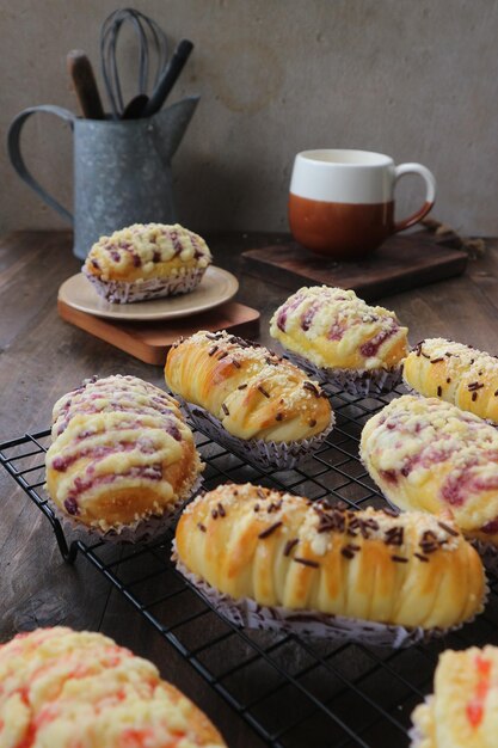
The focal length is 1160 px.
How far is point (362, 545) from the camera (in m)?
0.518
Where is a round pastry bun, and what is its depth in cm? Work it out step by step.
Pixel: (120, 454)
Endpoints: (108, 376), (129, 538)
Size in the image = √((129 - 108)² + (538 - 376)²) = 163 px
Physical size ≈ 8.2 cm
Depth = focal length × physical size / size in the image = 1160 × 8.2 / 163 = 58.4 cm
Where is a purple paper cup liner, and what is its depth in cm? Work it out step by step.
Pixel: (308, 620)
Endpoints: (177, 568), (459, 627)
Size in the image = √((459 - 177)² + (627 - 568)²) = 288 px
Physical size ≈ 13.0 cm
Depth = focal length × physical size / size in the image = 1160 × 13.0 / 288 = 52.4 cm
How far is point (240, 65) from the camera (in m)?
1.066
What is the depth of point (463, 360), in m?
0.674
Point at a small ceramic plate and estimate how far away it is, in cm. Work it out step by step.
Pixel: (152, 308)
Endpoints: (63, 301), (235, 292)
Size in the image = √((235 - 63)² + (301 - 292)²) = 172 px
Physical size ≈ 12.9 cm
Depth = focal length × physical size / size in the image = 1160 × 12.9 / 172 = 87.0 cm
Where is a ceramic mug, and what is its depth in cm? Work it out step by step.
Pixel: (349, 201)
Endpoints: (289, 210), (435, 188)
Size in the image = √((435 - 289)² + (210 - 188)²) = 148 px
Physical size ≈ 12.0 cm
Depth = focal length × physical size / size in the image = 1160 × 12.0 / 148 = 94.1 cm
